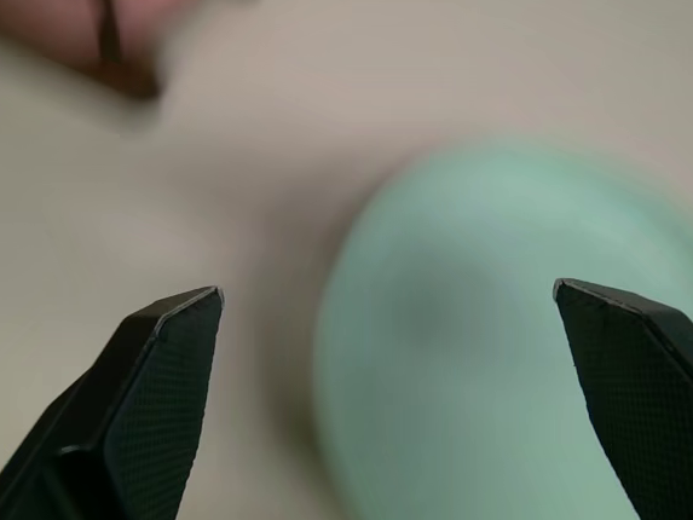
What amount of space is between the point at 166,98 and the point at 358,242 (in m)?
0.100

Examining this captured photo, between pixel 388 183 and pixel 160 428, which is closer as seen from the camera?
pixel 160 428

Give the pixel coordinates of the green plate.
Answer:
(509,365)

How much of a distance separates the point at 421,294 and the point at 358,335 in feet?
0.098

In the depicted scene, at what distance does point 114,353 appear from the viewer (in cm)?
6.7

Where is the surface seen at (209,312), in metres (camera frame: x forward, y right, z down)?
(0.095, -0.027, 0.011)

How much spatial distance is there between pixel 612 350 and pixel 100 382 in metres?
0.080

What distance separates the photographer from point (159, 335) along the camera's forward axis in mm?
71

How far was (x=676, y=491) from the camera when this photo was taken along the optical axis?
65 millimetres

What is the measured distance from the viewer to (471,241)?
0.197 meters

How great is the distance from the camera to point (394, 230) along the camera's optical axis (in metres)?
0.194

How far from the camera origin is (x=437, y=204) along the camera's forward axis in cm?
20.2

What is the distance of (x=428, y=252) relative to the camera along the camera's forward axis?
19.1 centimetres

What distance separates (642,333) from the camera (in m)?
0.072

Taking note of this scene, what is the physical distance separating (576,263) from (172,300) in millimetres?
177

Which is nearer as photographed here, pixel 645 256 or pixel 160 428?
pixel 160 428

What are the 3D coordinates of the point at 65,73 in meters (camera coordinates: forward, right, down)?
(0.193, -0.114, -0.076)

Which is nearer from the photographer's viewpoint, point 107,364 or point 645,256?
point 107,364
